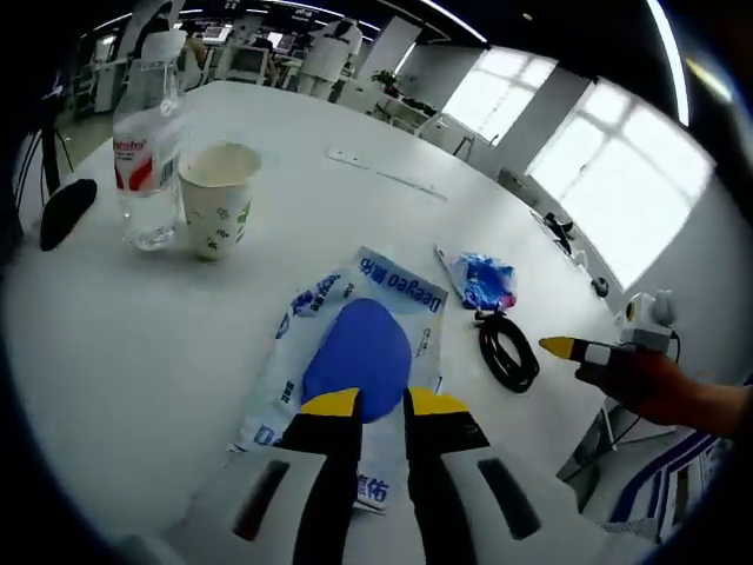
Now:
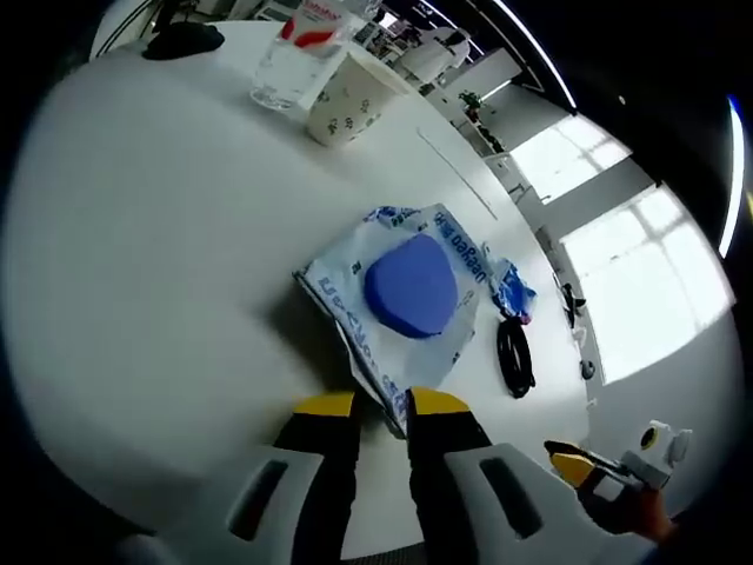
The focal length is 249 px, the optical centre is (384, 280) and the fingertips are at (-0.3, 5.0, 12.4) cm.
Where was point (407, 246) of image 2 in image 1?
[338, 325]
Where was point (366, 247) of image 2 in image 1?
[294, 354]
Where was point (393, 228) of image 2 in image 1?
[317, 313]
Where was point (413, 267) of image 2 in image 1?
[352, 343]
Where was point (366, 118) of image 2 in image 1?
[234, 219]
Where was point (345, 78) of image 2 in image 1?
[189, 198]
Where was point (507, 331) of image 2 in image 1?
[489, 333]
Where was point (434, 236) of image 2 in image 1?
[365, 292]
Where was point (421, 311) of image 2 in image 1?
[375, 386]
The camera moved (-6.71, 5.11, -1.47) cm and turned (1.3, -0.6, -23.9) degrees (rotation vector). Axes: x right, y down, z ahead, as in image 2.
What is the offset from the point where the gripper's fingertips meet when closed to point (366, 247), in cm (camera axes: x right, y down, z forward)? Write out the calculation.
In image 1: (294, 354)
Lens distortion: too large to triangulate
Estimated depth ≈ 16.7 cm
Right of the camera = (x - centre x) · depth / focal length = (366 - 384) · 16.7 / 249 = -1.2 cm
Down from the camera = (y - centre y) · depth / focal length = (247 - 280) · 16.7 / 249 = -2.2 cm
From the fingertips = (right, down, depth) - fingertips = (-1.2, -2.2, 16.7) - (-0.3, 5.0, 12.4) = (-0.9, -7.2, 4.3) cm
Between the fingers? no
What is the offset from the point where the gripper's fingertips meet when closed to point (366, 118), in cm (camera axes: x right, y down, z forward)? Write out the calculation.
In image 1: (234, 219)
Lens distortion: too large to triangulate
Estimated depth ≈ 17.3 cm
Right of the camera ≈ -1.5 cm
Down from the camera ≈ -13.4 cm
From the fingertips = (right, down, depth) - fingertips = (-1.5, -13.4, 17.3) - (-0.3, 5.0, 12.4) = (-1.2, -18.4, 4.9) cm
Between the fingers? no
